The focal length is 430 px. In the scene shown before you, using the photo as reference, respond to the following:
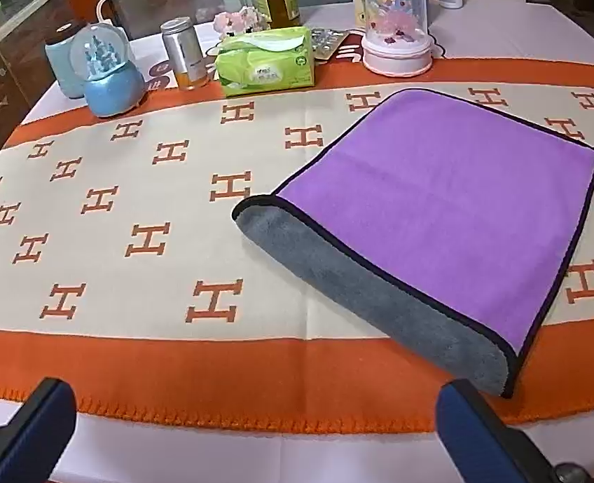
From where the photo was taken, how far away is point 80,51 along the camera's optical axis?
0.562 meters

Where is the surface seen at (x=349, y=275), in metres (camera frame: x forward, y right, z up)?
(0.363, 0.045, -0.028)

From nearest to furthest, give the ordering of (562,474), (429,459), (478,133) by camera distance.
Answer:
(562,474), (429,459), (478,133)

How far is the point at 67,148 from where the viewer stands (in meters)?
0.602

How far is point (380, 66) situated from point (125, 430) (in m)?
0.562

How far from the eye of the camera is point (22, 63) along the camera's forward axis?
95.2 centimetres

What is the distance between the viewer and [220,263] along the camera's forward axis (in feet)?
1.345

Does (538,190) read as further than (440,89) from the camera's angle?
No

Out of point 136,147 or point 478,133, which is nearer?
point 478,133

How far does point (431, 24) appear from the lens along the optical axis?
27.60 inches

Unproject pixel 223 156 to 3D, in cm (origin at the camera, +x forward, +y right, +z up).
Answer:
(51.7, -9.0, 10.5)

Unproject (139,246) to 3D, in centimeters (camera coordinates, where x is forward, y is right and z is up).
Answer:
(44.1, -17.0, -0.5)

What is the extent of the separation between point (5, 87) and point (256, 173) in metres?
1.039

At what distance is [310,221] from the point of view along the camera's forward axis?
15.46 inches

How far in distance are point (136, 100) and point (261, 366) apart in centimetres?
49.9

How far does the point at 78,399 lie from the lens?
331mm

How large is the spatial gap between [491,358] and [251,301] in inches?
8.27

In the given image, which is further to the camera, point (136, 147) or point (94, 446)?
point (136, 147)

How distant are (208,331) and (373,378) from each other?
14.7cm

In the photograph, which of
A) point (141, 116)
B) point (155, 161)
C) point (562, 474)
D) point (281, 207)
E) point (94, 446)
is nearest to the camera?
point (562, 474)

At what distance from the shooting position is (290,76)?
0.573m

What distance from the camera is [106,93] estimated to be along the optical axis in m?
0.599

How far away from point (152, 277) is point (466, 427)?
1.200 ft
